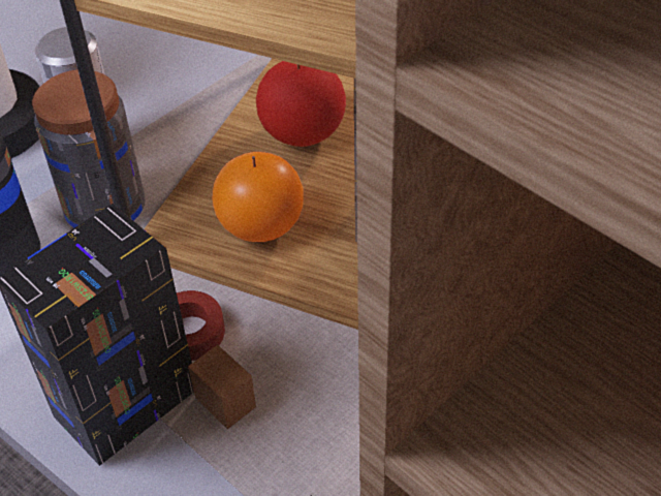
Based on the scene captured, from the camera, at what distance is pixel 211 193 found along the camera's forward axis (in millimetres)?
891

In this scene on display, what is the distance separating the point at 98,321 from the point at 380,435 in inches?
10.08

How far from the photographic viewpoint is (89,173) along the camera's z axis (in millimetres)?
818

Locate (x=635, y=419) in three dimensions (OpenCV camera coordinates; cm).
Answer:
(14.0, 7.9, 46.7)

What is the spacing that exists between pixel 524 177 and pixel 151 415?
0.52 m

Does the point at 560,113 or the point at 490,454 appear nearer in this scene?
the point at 560,113

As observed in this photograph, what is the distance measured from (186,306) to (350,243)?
14.9cm

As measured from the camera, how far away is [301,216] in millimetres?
869

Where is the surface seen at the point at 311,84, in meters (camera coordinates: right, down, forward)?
(-0.017, -0.143, 0.877)

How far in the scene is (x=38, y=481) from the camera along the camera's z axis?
1.47 m

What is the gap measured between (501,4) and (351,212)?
0.56 meters

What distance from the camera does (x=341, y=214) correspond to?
2.853 feet

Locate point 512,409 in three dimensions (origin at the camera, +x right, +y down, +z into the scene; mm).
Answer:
(85, 75, 472)

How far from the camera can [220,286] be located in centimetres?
83.5

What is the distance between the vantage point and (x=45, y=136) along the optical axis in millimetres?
798

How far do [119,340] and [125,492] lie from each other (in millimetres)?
124

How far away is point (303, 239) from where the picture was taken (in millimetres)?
851

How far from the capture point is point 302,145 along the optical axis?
906 millimetres

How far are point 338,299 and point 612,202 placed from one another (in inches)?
21.79
